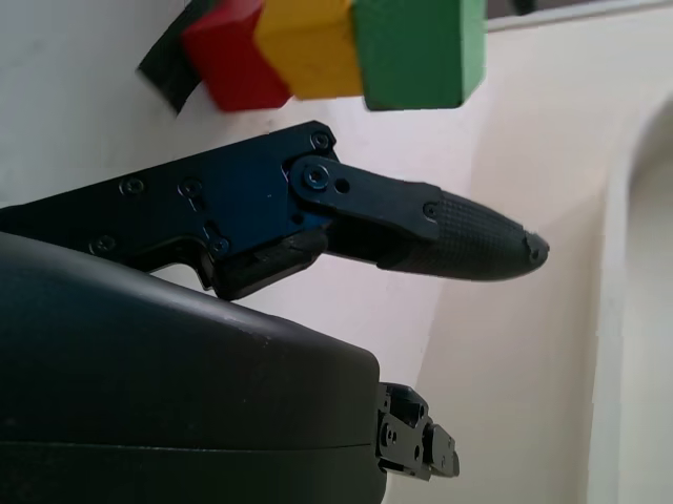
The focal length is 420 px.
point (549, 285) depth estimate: 0.709 m
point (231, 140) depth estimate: 0.260 m
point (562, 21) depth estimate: 0.982 m
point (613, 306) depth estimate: 0.581 m
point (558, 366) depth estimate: 0.634 m
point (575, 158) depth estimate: 0.815 m
